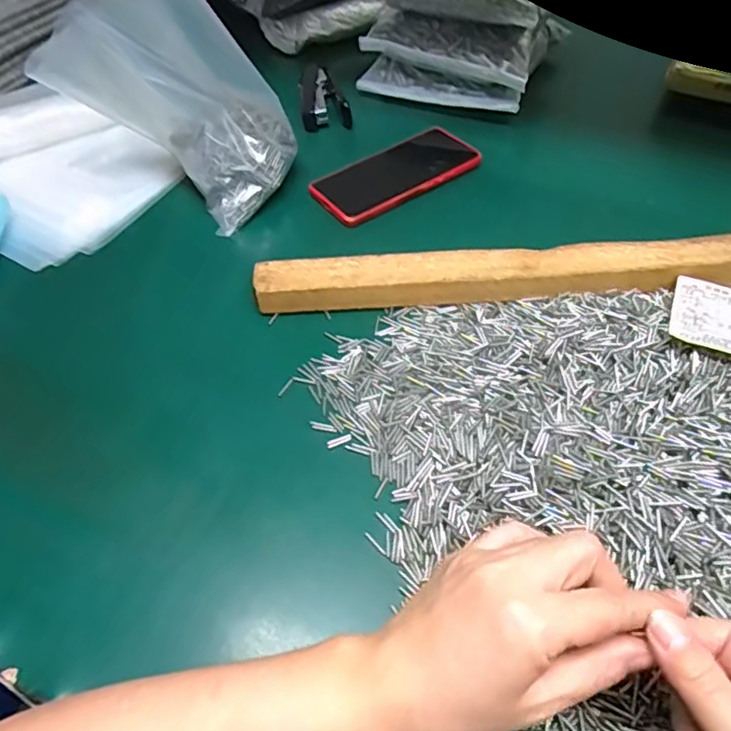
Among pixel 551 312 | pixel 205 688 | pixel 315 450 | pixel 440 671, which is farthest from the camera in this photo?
pixel 551 312

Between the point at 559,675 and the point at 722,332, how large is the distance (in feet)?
0.919

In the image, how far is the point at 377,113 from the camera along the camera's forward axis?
0.681 m

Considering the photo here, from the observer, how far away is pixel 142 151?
0.649 m

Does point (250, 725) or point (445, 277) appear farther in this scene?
point (445, 277)

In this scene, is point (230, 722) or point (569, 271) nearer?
point (230, 722)

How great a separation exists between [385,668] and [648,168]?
585 millimetres

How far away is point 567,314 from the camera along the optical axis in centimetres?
44.9

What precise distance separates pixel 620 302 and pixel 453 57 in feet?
1.086

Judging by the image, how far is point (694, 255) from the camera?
0.460 meters

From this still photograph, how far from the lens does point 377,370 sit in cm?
43.5

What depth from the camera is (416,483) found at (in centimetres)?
37.6

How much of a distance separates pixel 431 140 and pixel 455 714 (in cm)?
54.4

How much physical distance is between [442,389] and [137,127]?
407mm

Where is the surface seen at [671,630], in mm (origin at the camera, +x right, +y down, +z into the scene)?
(124, 108, 239)

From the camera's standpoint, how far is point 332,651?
26.6 centimetres

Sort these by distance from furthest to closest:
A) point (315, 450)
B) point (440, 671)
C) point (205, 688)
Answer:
point (315, 450), point (205, 688), point (440, 671)

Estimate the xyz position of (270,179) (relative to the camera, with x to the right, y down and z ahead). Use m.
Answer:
(-0.089, -0.175, 0.557)

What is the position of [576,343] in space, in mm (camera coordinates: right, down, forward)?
(152, -16, 424)

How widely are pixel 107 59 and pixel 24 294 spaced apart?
0.218 m

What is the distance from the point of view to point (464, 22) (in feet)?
1.985

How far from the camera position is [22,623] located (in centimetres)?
34.8

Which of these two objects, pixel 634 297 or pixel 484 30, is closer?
pixel 634 297
